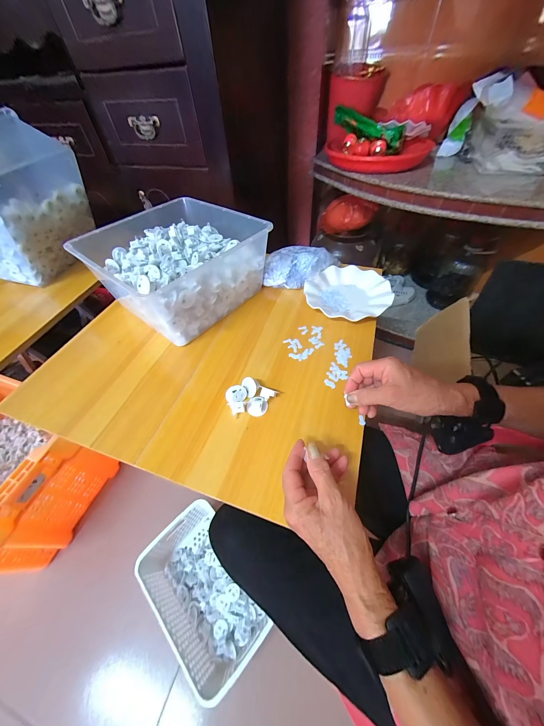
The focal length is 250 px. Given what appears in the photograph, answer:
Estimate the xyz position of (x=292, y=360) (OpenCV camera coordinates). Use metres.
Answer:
(0.037, -0.005, 0.452)

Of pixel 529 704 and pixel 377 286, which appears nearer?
pixel 529 704

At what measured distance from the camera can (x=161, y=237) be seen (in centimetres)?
53.4

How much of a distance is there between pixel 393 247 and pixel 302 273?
3.084 ft

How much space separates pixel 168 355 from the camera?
1.550 feet

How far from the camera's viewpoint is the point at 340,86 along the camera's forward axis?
2.772 ft

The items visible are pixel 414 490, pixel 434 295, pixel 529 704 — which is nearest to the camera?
pixel 529 704

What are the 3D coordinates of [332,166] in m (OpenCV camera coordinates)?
(0.216, -0.697, 0.880)

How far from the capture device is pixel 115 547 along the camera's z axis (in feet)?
2.551

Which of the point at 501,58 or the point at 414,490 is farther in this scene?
the point at 501,58

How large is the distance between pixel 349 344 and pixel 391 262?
1.059 meters

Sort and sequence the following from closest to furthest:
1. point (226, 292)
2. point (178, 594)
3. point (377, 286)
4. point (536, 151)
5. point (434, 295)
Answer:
point (226, 292), point (377, 286), point (178, 594), point (536, 151), point (434, 295)

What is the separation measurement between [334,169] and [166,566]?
1343mm

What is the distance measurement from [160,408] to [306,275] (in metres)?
0.415

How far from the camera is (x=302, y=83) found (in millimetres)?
907

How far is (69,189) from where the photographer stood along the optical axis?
2.084 ft

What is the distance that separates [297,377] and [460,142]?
42.55 inches

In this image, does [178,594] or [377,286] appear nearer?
[377,286]

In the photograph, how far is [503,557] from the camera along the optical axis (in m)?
0.227

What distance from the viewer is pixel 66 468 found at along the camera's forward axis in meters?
0.674

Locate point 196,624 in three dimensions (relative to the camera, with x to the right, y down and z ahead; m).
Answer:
(-0.175, 0.607, 0.575)

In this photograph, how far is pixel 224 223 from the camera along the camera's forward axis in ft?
1.910

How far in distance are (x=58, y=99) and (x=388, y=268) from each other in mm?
1372
